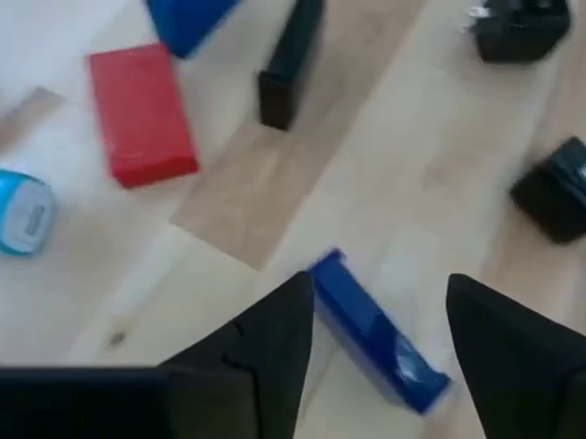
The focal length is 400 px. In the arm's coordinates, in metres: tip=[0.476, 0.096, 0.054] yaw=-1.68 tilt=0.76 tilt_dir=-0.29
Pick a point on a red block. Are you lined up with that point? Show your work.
Red block: pixel (150, 151)
Where the gripper would land if lowered vertically: (360, 308)
Gap right in the image: about -0.084 m
Gap up in the image: about 0.064 m
Image right, in the arm's axes = (cos(yaw), sin(yaw)) = (cos(-1.68), sin(-1.68)) = (-0.109, -0.994)
Image up, in the arm's axes = (-sin(yaw), cos(yaw)) = (0.994, -0.109)
Move = gap right * image right + gap up * image up = -0.084 * (-0.109, -0.994) + 0.064 * (0.994, -0.109) = (0.073, 0.077) m
New position = tip + move = (0.476, 0.096) + (0.073, 0.077) = (0.549, 0.173) m
Length of the move = sqrt(0.073^2 + 0.077^2) = 0.106 m
Lined up (within 0.02 m)? 0.106 >= 0.02, so no
